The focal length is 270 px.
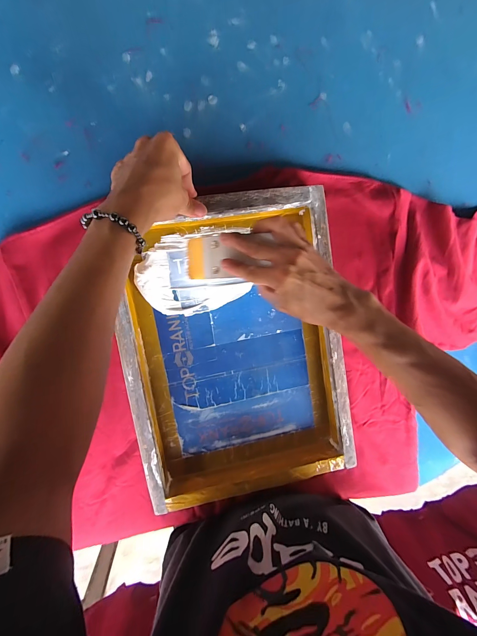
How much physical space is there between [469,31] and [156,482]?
0.790 m

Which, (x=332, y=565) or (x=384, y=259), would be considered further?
(x=384, y=259)

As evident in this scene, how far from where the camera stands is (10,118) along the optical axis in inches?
13.10

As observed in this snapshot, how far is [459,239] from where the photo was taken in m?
0.424

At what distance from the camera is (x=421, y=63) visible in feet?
1.322

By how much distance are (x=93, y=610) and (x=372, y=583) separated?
1.130 m

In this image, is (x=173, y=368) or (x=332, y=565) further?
(x=173, y=368)

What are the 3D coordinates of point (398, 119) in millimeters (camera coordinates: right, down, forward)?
(240, -297, 410)

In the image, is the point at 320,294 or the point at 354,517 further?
the point at 354,517

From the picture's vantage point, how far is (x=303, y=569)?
0.257 metres

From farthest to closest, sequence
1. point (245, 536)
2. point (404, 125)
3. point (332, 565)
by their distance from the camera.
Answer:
point (404, 125)
point (245, 536)
point (332, 565)

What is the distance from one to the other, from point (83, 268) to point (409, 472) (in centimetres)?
56.1

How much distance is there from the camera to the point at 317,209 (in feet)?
1.209

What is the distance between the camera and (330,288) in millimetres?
285

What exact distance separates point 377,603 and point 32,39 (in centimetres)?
66.7

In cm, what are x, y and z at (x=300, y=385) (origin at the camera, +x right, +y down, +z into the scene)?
(9.5, 10.3, 42.1)

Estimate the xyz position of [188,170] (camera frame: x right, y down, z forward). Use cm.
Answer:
(-5.7, -16.7, 30.9)

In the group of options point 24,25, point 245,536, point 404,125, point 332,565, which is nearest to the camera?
point 332,565

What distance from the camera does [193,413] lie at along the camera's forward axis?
400 mm

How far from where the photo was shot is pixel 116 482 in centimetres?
38.8

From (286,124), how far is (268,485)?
0.506m

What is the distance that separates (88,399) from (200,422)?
22.0cm

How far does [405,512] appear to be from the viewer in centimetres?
105.9
